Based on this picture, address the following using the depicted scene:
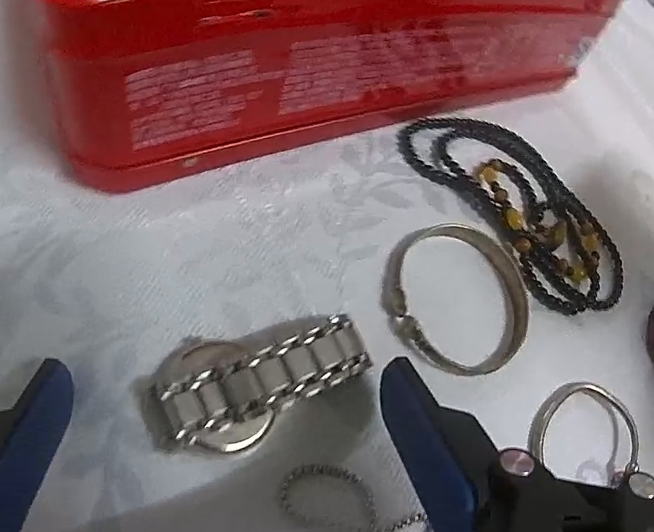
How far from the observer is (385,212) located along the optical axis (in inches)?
6.18

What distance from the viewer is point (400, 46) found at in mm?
136

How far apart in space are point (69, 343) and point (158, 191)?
0.053 m

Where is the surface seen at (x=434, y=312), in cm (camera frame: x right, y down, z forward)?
(3.3, 1.4, 14.6)

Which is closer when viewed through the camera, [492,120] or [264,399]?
[264,399]

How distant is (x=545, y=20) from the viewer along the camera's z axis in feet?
0.519

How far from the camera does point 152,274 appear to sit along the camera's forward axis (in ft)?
0.415

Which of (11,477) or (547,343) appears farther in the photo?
(547,343)

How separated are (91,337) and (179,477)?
0.142 ft

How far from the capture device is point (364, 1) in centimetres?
11.2

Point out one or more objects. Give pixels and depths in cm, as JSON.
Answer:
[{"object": "silver watch", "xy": [256, 384], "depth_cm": 11.3}]

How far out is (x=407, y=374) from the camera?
110 millimetres

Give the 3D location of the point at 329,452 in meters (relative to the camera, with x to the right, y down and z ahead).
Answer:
(0.002, 0.048, 0.120)

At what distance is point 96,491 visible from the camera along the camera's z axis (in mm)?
99

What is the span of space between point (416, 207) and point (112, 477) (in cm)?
12.3

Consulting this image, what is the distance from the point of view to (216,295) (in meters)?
0.129

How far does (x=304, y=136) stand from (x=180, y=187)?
0.145 feet
